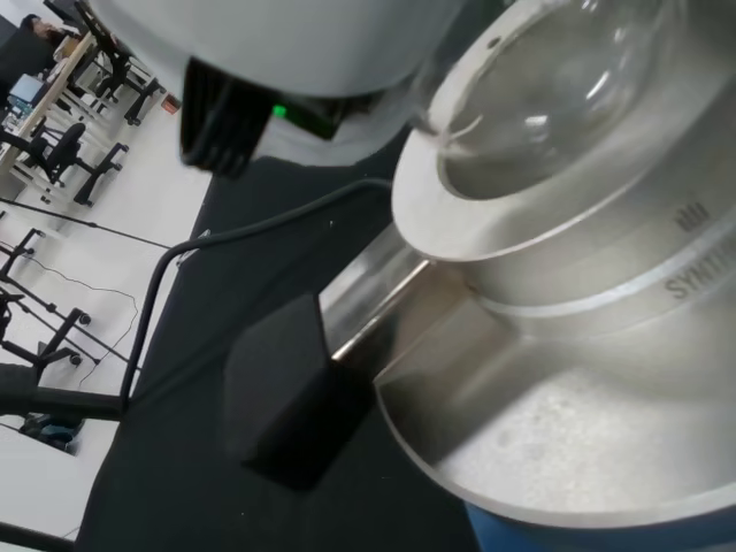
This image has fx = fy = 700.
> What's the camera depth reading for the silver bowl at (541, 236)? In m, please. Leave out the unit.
0.1
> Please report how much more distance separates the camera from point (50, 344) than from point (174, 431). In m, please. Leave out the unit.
3.2
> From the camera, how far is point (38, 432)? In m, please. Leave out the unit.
3.0
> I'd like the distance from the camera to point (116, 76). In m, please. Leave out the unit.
5.5
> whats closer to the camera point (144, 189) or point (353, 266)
point (353, 266)
